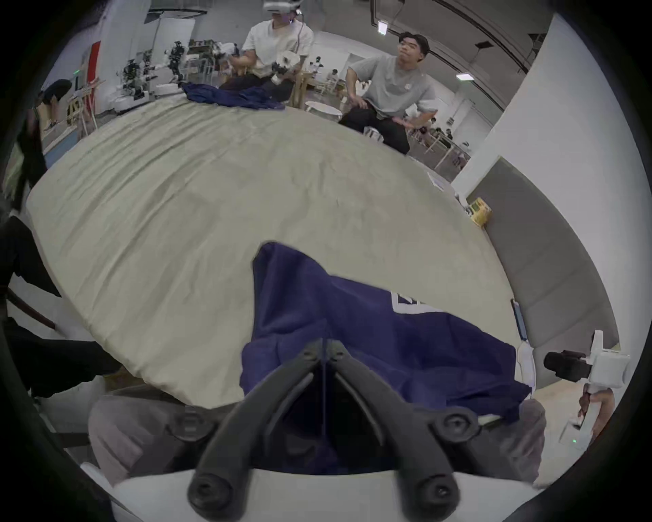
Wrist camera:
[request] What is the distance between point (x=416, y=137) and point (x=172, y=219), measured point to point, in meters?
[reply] 7.085 meters
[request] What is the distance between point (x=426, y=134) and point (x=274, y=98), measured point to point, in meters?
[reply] 6.222 meters
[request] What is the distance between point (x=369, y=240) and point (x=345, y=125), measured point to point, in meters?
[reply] 1.054 meters
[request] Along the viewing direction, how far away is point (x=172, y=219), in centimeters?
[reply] 22.9 centimeters
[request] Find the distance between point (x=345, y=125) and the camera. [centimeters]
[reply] 101.6 centimeters
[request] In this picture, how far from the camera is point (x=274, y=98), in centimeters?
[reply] 83.2 centimeters
